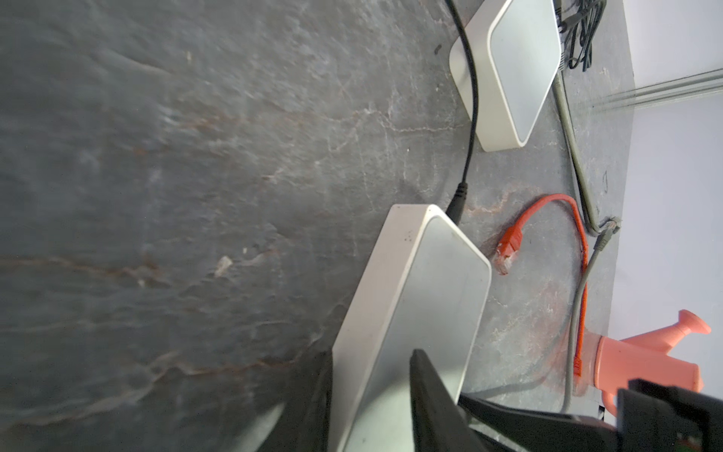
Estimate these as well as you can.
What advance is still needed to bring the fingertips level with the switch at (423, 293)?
0.7 inches
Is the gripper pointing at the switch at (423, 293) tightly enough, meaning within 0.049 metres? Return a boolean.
true
